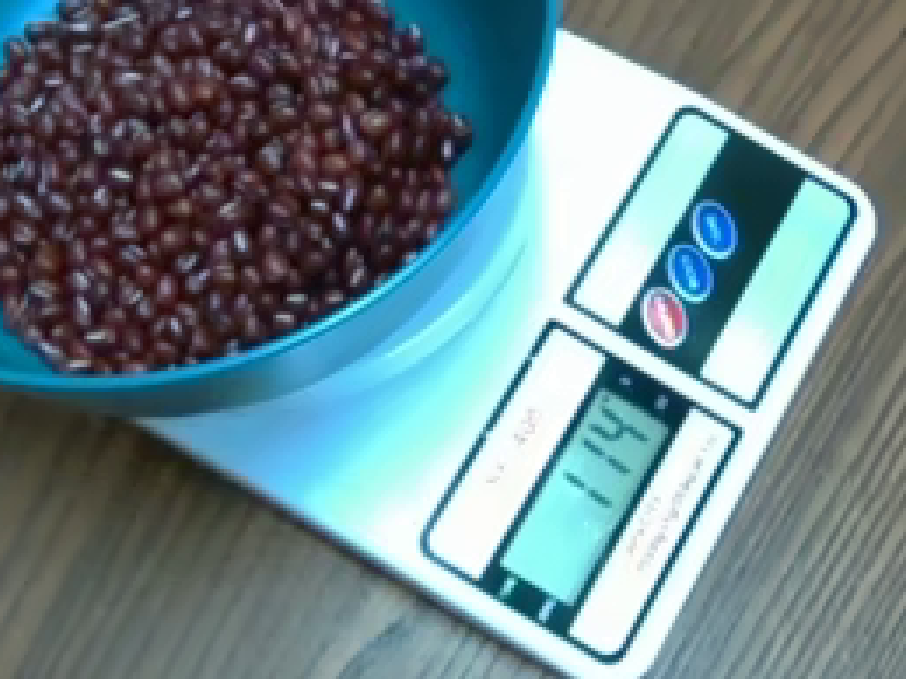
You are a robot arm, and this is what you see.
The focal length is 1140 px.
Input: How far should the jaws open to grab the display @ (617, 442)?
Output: Approximately 2.0 centimetres.
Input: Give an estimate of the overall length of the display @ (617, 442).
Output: It measures roughly 5.1 centimetres.
